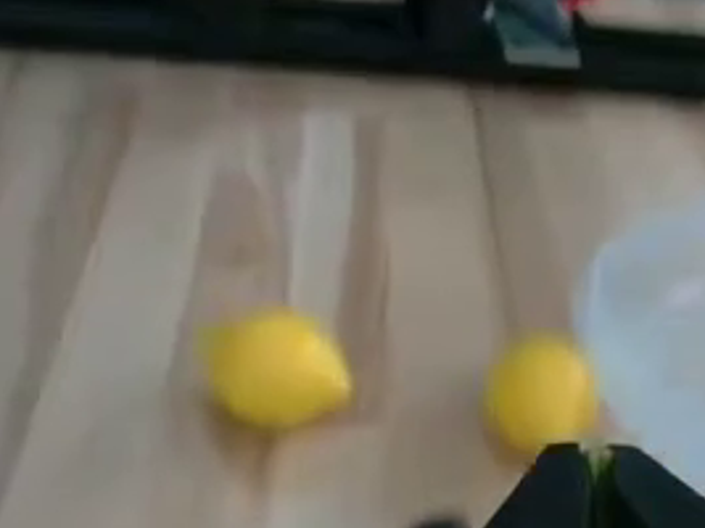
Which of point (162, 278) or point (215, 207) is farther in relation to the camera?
point (215, 207)

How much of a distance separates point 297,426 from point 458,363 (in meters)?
0.076

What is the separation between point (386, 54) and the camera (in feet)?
1.780

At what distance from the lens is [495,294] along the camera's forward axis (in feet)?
1.302

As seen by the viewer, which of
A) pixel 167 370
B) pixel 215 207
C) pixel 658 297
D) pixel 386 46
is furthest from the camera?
pixel 386 46

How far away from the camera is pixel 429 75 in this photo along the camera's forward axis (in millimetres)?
549

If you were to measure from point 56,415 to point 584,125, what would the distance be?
339 millimetres

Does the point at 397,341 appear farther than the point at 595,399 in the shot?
Yes

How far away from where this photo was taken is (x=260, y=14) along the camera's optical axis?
56.0 centimetres

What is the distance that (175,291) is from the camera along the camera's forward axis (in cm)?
39.2

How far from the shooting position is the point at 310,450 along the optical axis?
32.5 centimetres

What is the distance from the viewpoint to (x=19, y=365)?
14.02 inches

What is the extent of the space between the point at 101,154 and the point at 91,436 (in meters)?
0.185

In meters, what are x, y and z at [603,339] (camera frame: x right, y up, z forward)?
(0.096, -0.029, 0.320)

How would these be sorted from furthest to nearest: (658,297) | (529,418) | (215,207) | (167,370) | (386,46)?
(386,46), (215,207), (658,297), (167,370), (529,418)

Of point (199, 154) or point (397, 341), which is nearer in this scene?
point (397, 341)

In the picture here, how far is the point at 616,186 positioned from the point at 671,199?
3.2 cm

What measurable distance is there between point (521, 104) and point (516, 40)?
4.1 cm

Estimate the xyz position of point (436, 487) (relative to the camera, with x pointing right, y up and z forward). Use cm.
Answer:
(3.1, -8.2, 31.2)

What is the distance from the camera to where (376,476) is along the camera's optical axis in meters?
0.316

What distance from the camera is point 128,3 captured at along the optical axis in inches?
22.18

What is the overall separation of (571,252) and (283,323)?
6.73 inches

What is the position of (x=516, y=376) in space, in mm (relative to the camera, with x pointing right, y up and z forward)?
(60, -41, 310)
